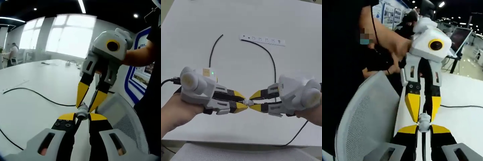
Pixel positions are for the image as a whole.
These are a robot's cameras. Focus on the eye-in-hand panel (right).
Input: How far back from the lens is pixel <393, 23>? Reply in plain English.
Output: 2186 millimeters from the camera.
Input: From this vantage point, how far off is pixel <476, 57>? Reply in plain English.
Output: Estimated at 2669 millimeters.
Input: Which is nearer to the camera, would you say: pixel <398, 95> or pixel <452, 70>? Reply in plain English.
Output: The nearer one is pixel <398, 95>.
Input: How far from the camera would you say pixel <474, 77> is? Reply in plain English.
Output: I'd estimate 1748 millimeters.
Input: Give me the depth of pixel <401, 124>. Reply in plain English.
Output: Pixel <401, 124> sits about 280 millimeters away.
Input: Say whether pixel <468, 95> is located less than 300 millimeters from the camera that shot this. Return a boolean.
Output: False
